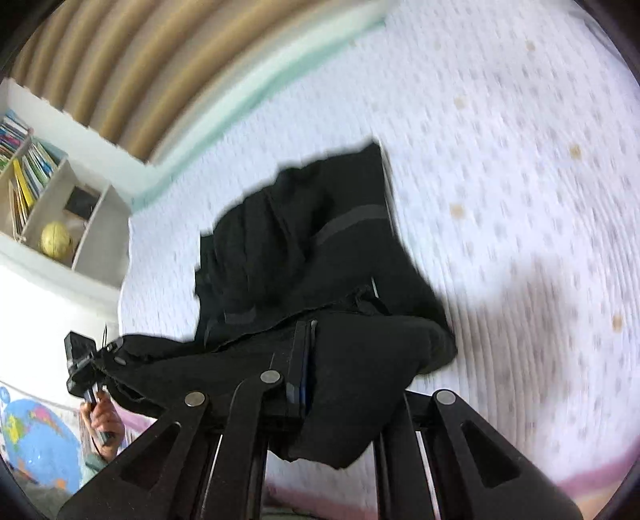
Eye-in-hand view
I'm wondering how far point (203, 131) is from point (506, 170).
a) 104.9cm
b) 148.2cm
a
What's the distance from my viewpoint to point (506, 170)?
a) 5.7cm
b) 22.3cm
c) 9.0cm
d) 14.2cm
b
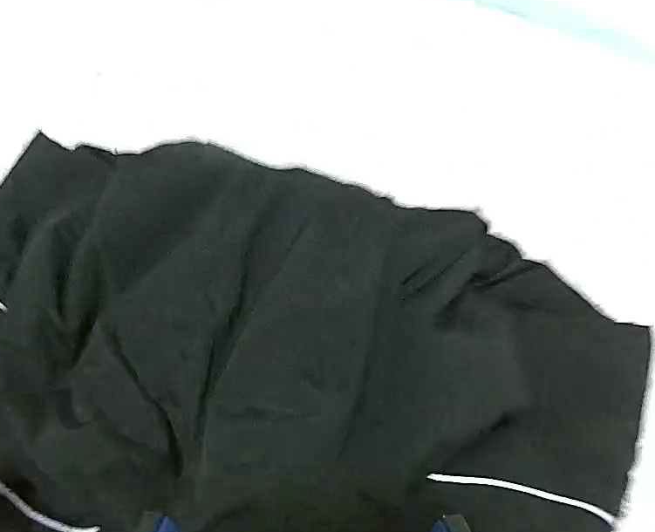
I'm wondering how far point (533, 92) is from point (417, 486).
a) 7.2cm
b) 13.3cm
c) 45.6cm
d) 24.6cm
c
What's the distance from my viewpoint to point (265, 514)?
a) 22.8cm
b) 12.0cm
a
